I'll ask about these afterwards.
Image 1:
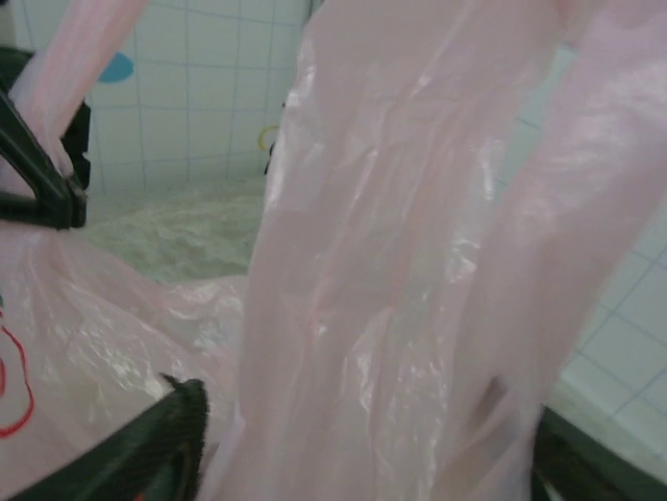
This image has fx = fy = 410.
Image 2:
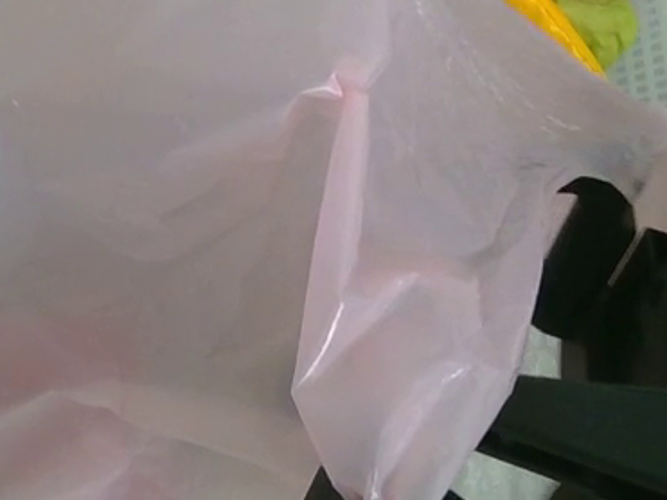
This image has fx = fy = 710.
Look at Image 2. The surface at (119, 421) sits 10.8 inches from the camera.
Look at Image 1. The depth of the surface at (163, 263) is 22.6 inches.
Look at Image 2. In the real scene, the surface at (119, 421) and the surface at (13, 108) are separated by 5.0 inches, point to point.
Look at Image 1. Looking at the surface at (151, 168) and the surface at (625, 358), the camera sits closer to the surface at (625, 358).
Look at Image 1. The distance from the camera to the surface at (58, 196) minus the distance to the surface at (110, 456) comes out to 3.5 inches.
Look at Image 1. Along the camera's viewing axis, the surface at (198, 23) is 26.8 inches out.
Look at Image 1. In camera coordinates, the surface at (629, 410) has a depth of 20.4 inches.
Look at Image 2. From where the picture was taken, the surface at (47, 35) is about 11.0 inches away.
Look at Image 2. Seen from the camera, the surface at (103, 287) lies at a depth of 10.9 inches.
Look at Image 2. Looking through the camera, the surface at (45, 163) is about 10.8 inches away.
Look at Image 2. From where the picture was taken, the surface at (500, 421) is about 4.6 inches away.
